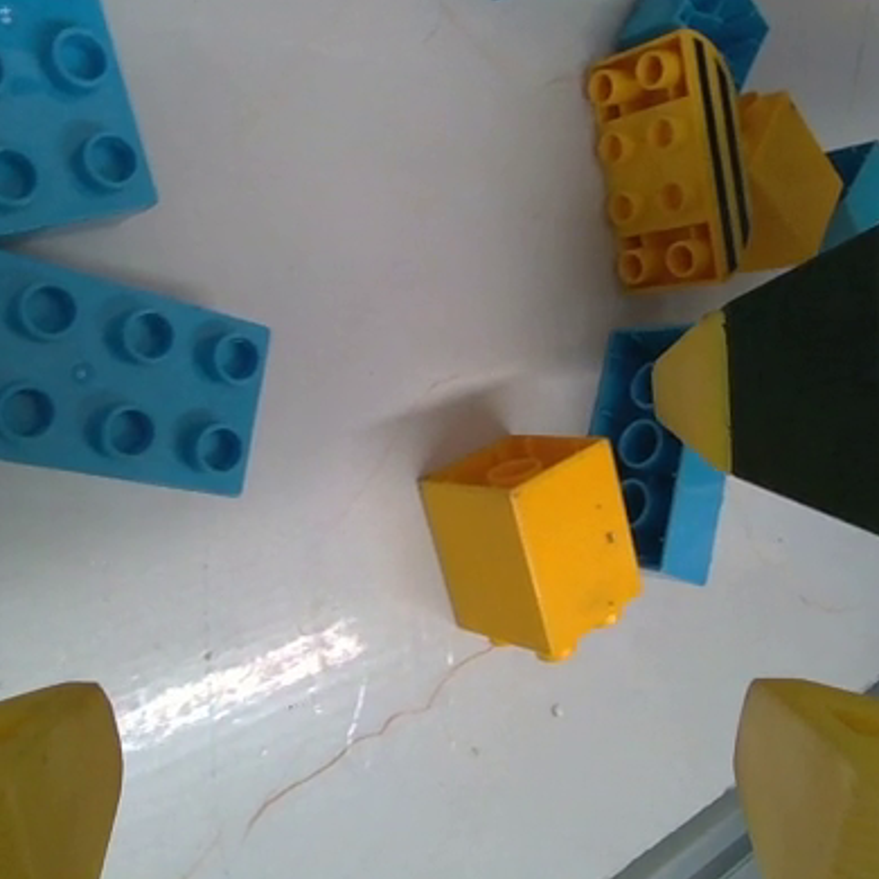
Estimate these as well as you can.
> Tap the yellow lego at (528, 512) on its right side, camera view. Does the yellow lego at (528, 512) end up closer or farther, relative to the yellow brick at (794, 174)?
farther
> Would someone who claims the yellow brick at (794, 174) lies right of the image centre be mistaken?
no
